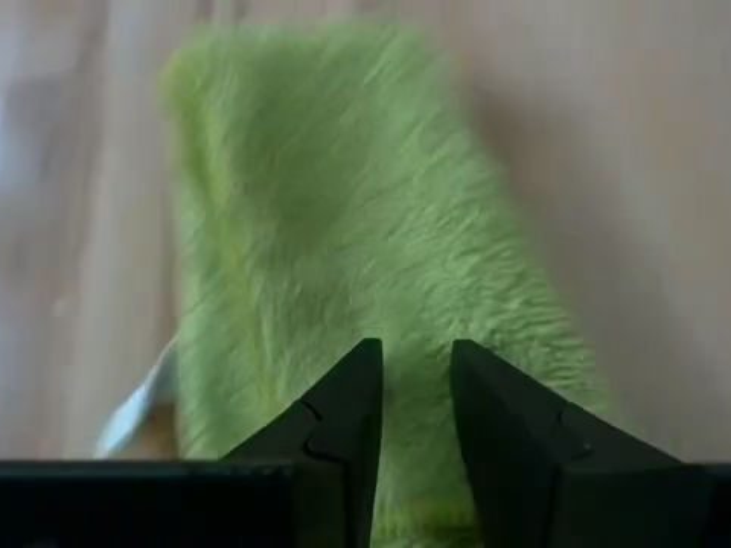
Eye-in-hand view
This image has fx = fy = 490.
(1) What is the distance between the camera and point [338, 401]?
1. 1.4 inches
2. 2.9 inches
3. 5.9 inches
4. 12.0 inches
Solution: 2
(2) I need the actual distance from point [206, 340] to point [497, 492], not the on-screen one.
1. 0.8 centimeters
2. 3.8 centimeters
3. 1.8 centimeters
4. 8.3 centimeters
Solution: 4
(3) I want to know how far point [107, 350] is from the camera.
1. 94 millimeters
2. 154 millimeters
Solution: 2
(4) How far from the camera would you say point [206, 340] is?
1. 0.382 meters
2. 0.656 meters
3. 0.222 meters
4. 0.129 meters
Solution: 4
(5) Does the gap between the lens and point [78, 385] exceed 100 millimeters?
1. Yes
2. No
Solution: 1
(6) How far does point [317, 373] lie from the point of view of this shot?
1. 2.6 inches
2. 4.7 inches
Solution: 2
